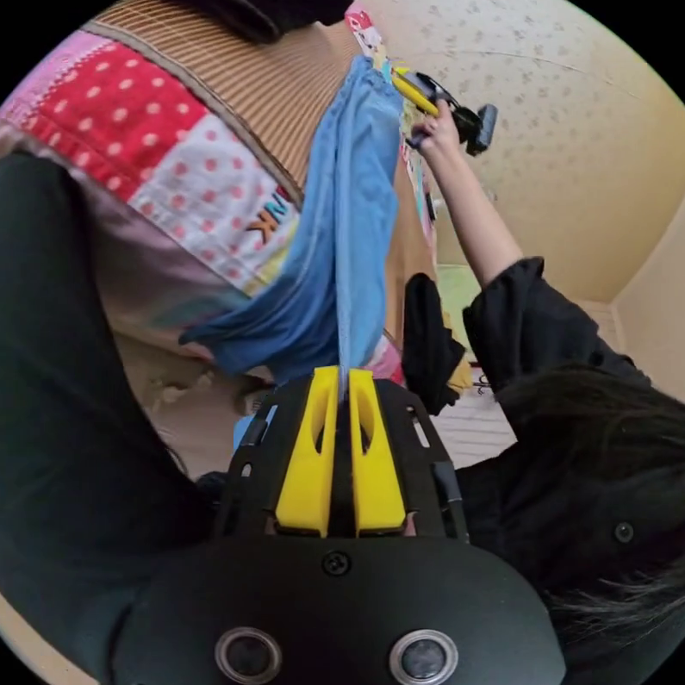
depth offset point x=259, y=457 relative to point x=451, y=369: -75.8 cm.
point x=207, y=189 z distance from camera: 13.8 cm.
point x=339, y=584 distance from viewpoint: 3.5 cm.
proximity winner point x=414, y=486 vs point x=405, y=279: Point x=414, y=486.
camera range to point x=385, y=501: 6.0 cm.
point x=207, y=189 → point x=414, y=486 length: 20.5 cm.
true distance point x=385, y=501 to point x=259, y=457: 4.3 cm.
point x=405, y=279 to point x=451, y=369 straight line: 37.1 cm.
